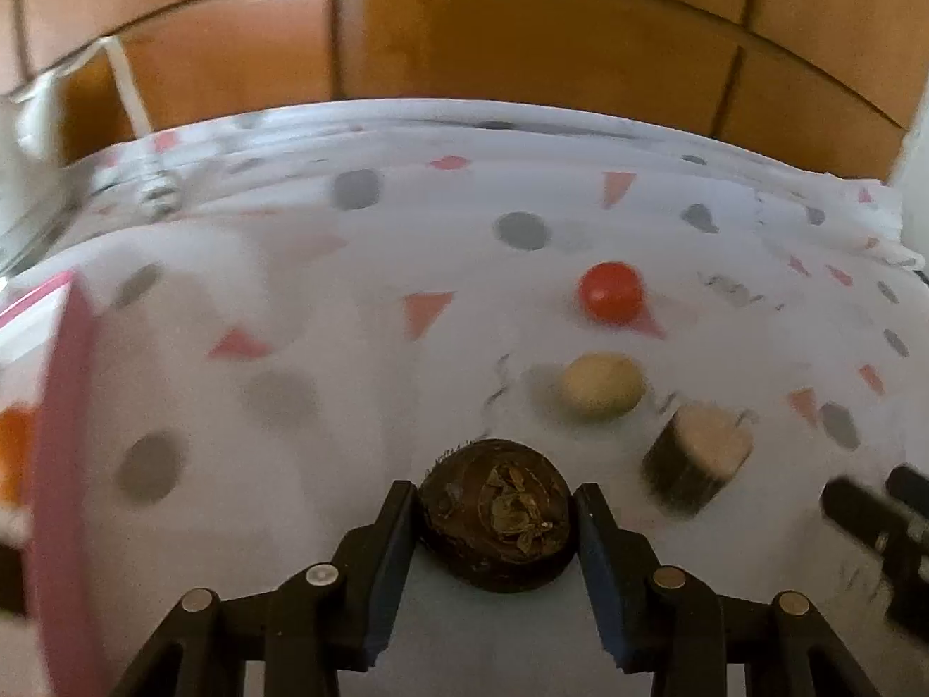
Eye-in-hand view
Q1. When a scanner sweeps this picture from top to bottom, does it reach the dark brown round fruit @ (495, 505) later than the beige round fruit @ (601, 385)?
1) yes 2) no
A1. 1

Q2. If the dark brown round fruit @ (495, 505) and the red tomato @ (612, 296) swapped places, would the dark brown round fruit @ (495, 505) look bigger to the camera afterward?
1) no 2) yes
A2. 1

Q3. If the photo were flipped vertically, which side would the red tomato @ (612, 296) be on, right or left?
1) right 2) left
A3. 1

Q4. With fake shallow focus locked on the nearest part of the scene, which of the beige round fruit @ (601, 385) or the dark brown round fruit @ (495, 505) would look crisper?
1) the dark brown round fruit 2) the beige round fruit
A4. 1

